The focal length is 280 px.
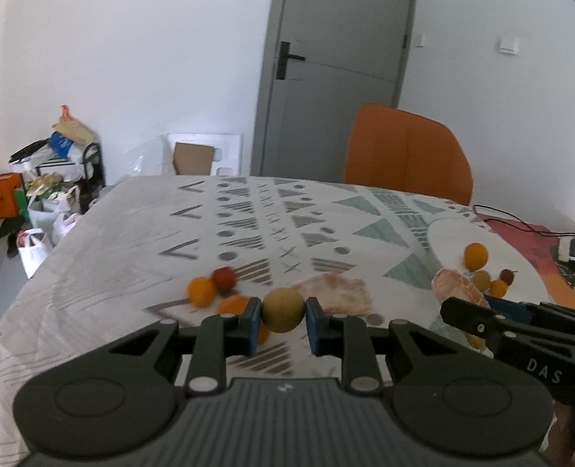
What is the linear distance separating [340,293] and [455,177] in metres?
0.748

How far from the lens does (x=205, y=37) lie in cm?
121.4

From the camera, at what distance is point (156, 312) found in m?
0.204

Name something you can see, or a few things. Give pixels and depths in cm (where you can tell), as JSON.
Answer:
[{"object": "red fruit", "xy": [224, 279], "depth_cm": 23.3}, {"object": "black cable", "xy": [517, 223]}, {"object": "small orange fruit", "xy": [201, 292], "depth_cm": 21.7}, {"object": "patterned cloth", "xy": [250, 221], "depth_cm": 34.7}, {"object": "small round tan fruit", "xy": [283, 309], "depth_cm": 13.9}]

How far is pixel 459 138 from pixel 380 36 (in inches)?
32.81

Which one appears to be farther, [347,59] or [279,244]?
[347,59]

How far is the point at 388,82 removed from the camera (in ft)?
4.859

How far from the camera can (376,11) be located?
1.215 meters

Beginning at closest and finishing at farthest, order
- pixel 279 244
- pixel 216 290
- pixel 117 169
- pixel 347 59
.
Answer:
pixel 216 290, pixel 279 244, pixel 347 59, pixel 117 169

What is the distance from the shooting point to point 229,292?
0.242 metres

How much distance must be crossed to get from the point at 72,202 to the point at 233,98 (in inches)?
43.08

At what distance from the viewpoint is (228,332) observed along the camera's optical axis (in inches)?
3.85

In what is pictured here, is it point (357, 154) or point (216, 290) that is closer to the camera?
point (216, 290)

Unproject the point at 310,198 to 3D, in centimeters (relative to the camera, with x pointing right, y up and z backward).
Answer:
(3.6, 5.4, -42.8)

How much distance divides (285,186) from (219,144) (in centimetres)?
124.2

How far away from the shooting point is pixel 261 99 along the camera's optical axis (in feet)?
4.785

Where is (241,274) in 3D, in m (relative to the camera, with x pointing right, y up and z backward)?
(-0.044, -0.040, -0.260)

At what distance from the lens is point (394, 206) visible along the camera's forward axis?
0.456 metres
